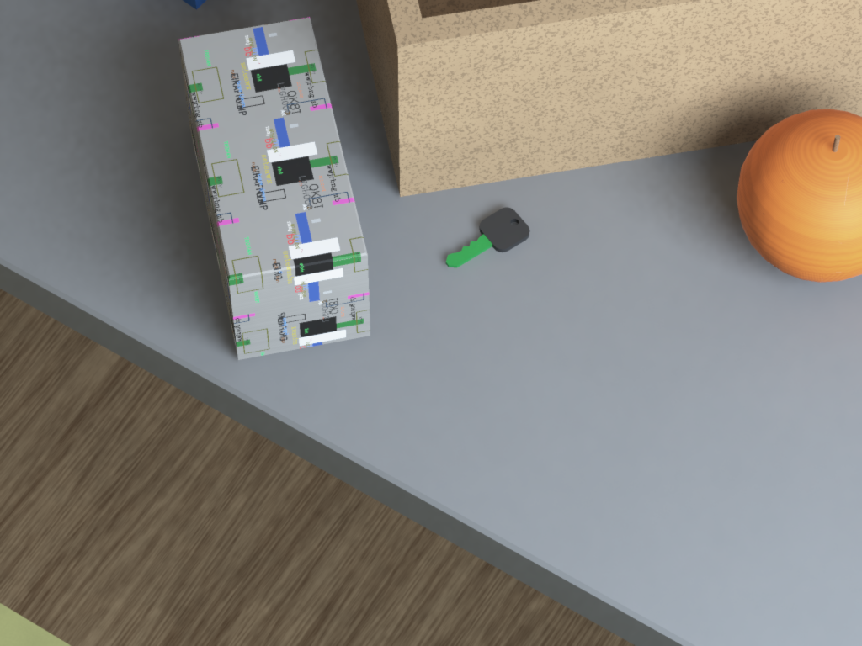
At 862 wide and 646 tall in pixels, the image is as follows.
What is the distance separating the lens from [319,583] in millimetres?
1898

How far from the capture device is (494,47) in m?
1.203

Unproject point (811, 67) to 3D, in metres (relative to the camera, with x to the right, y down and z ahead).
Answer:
(0.179, -0.121, 1.264)

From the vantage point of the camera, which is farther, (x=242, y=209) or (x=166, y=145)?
(x=166, y=145)

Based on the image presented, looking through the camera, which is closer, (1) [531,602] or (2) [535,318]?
(2) [535,318]

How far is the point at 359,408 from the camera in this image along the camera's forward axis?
123.0 centimetres

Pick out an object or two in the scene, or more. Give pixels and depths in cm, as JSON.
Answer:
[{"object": "box", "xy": [276, 188], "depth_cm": 120.7}]

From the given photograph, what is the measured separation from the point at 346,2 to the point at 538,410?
0.830ft

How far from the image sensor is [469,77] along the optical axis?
1219 millimetres

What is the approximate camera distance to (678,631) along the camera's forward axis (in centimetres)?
117.3

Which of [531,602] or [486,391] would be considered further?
[531,602]

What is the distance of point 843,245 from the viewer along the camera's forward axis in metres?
1.214

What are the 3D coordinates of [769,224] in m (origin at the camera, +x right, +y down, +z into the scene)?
(0.155, -0.045, 1.222)

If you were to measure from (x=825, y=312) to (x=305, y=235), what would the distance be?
0.252 meters

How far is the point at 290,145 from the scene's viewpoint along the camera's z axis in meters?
1.219

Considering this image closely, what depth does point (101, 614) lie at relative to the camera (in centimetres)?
188.5

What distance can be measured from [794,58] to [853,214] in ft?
0.296

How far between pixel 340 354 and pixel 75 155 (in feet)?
0.567
